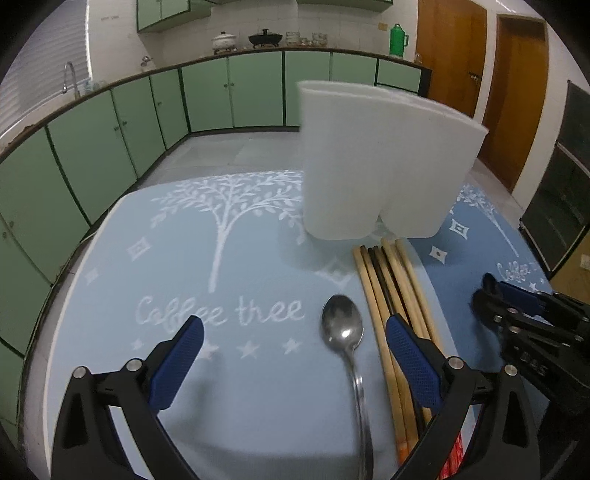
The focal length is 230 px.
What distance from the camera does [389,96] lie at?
0.133 metres

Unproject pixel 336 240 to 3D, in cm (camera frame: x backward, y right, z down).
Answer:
(-19.4, 3.6, -0.9)

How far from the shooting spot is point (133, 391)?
0.048 m

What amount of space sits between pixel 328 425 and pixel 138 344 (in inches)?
5.49

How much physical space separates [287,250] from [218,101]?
203.0cm

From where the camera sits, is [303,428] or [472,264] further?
[472,264]

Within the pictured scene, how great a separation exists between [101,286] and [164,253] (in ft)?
0.254

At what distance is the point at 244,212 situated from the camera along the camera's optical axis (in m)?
0.218

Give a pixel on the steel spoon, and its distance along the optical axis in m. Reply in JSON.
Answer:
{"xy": [340, 325], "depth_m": 0.134}

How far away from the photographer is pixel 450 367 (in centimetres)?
6.0

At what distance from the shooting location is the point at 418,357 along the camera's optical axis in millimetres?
74

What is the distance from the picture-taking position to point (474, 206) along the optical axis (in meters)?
0.240

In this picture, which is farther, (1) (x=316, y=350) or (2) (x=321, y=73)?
(2) (x=321, y=73)

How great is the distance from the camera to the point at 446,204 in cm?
16.4

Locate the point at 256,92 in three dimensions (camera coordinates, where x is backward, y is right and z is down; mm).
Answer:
(-1521, -315, -1316)

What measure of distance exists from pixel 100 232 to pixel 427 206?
14.01 inches

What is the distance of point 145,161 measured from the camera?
127.4 centimetres

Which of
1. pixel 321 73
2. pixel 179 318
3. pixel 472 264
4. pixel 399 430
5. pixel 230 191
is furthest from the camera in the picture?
pixel 321 73
